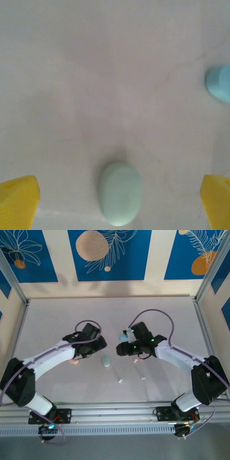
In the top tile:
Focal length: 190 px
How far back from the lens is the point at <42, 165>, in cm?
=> The point at <42, 165> sits about 17.8 cm away.
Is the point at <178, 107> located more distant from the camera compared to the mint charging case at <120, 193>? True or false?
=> true
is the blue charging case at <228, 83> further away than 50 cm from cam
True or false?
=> false
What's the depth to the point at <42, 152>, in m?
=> Roughly 0.178 m from the viewpoint.
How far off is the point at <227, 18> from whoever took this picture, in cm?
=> Its depth is about 25.1 cm.
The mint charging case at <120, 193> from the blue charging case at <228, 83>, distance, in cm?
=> It's about 17.9 cm.
